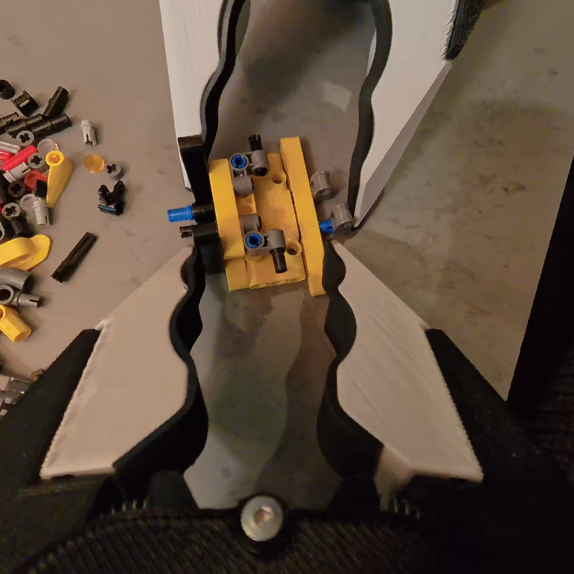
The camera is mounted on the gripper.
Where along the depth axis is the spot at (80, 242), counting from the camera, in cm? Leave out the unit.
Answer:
14.5
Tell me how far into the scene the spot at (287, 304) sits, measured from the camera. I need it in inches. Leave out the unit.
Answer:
5.9
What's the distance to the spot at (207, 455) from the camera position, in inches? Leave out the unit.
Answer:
5.3
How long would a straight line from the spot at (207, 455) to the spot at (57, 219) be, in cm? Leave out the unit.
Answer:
11.5
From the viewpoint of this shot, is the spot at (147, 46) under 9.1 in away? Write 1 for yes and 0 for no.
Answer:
1
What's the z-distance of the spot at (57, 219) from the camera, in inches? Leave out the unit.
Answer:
5.9
